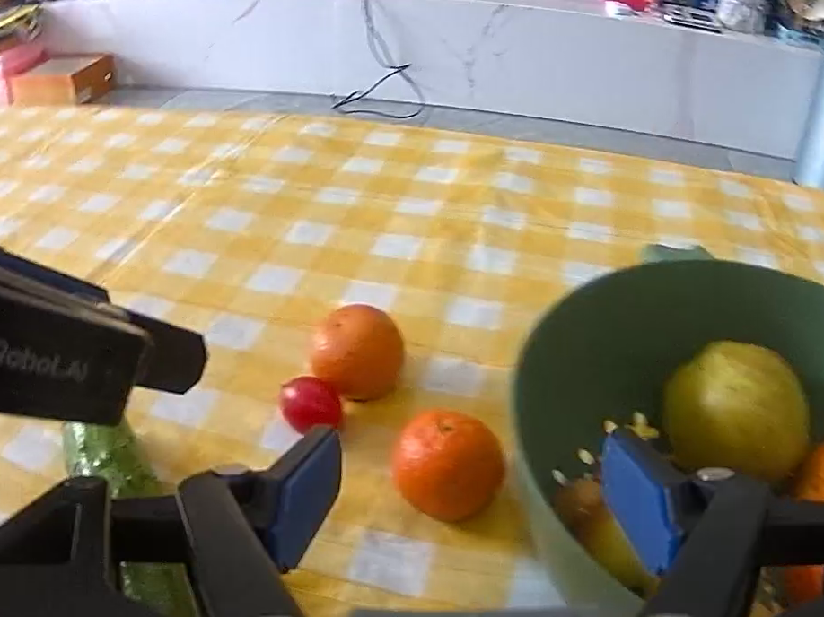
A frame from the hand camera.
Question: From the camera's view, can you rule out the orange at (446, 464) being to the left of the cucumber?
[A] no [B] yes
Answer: B

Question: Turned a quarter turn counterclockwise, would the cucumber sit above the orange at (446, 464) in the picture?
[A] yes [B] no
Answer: B

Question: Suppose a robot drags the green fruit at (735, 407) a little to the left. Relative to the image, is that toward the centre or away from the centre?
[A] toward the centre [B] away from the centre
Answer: A

